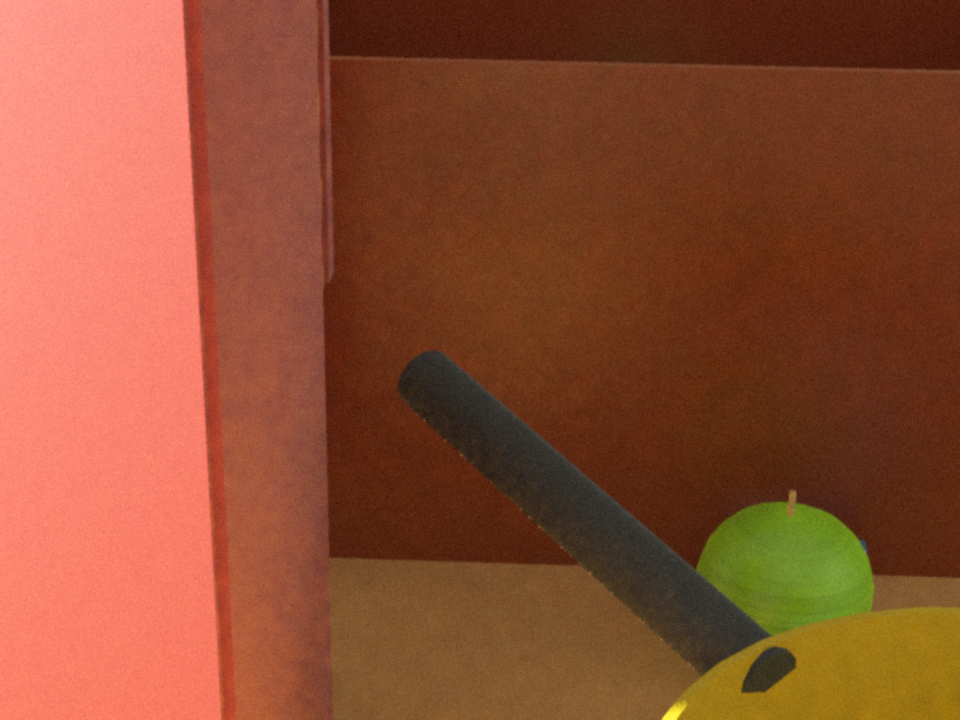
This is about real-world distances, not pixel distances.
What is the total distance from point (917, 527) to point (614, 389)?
145 millimetres

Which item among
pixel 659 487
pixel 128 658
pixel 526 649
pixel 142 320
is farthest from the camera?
pixel 659 487

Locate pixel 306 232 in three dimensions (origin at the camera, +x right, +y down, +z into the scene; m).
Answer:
(-0.052, -0.038, 0.507)

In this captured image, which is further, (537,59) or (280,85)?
(537,59)

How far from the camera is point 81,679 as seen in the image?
422mm

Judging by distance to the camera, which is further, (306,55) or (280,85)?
(306,55)

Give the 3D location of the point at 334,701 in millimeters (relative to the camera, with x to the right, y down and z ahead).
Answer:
(-55, 129, 638)

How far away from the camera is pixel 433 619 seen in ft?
2.272

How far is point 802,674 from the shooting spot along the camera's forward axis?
18.82 inches

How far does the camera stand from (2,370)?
0.390 meters

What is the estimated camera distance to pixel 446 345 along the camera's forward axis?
696 millimetres

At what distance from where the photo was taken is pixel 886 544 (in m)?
0.725

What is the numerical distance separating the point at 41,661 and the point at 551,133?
1.052 ft

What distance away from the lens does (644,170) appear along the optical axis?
2.179ft

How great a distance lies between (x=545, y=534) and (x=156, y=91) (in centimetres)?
40.3

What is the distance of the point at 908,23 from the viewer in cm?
89.0

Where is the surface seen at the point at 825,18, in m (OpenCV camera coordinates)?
(0.182, -0.180, 0.891)

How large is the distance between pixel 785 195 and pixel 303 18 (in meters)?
0.250

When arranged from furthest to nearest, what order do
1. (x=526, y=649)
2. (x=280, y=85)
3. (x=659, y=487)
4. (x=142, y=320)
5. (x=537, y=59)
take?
(x=537, y=59) > (x=659, y=487) > (x=526, y=649) > (x=280, y=85) > (x=142, y=320)

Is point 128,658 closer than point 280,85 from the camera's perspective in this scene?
Yes

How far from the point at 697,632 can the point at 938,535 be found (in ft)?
0.919

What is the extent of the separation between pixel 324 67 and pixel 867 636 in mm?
267

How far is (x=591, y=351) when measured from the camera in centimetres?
69.5
